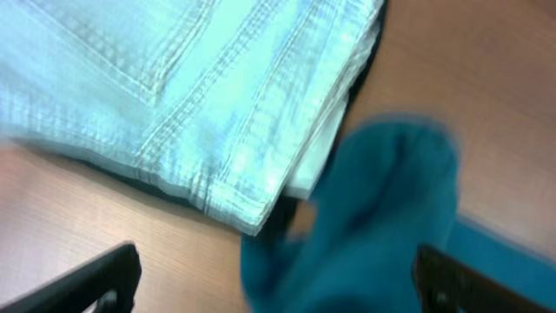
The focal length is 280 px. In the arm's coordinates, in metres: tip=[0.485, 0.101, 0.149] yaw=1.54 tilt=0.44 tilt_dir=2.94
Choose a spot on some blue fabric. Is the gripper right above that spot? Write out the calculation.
Blue fabric: at (385, 195)
Going straight down, the gripper lands at: (265, 206)
Offset right in the image: about 0.115 m
Offset up in the image: about -0.004 m
Image right, in the arm's axes = (cos(yaw), sin(yaw)) = (cos(1.54), sin(1.54)) = (0.031, 1.000)
Image up, in the arm's axes = (-sin(yaw), cos(yaw)) = (-1.000, 0.031)
Move = offset right * image right + offset up * image up = 0.115 * (0.031, 1.000) + (-0.004) * (-1.000, 0.031) = (0.008, 0.115) m
New position = tip + move = (0.485, 0.101) + (0.008, 0.115) = (0.493, 0.216) m
Distance to move = sqrt(0.008^2 + 0.115^2) = 0.115 m
Lined up (within 0.02 m)? 0.115 >= 0.02, so no
